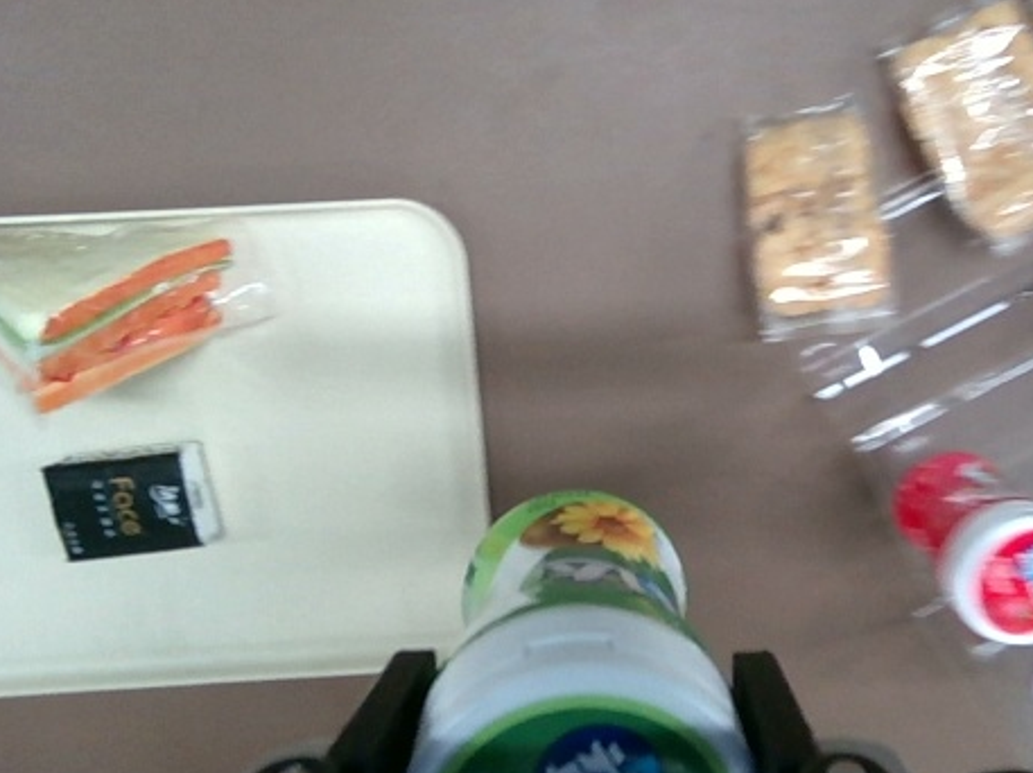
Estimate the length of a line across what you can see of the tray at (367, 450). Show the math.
Real size ≈ 27.0 cm
Opposite edges: (184, 211), (205, 680)
Apparent size = √((205 - 184)² + (680 - 211)²) = 469 px
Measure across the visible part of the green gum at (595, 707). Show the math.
Real size ≈ 4.6 cm
Opposite edges: (423, 707), (733, 707)
Apparent size = 733 - 423 = 310 px
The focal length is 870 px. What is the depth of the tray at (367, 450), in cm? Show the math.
Depth = focal length × real size / apparent size = 870 × 27.0 / 469 = 50.1 cm
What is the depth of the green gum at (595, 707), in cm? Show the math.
Depth = focal length × real size / apparent size = 870 × 4.6 / 310 = 12.9 cm
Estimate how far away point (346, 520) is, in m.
0.487
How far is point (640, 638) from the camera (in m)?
0.134
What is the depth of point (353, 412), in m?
0.473
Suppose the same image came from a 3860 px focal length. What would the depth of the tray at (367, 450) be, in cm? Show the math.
Depth = focal length × real size / apparent size = 3860 × 27.0 / 469 = 222.2 cm
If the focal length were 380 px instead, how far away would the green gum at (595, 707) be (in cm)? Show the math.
Depth = focal length × real size / apparent size = 380 × 4.6 / 310 = 5.6 cm
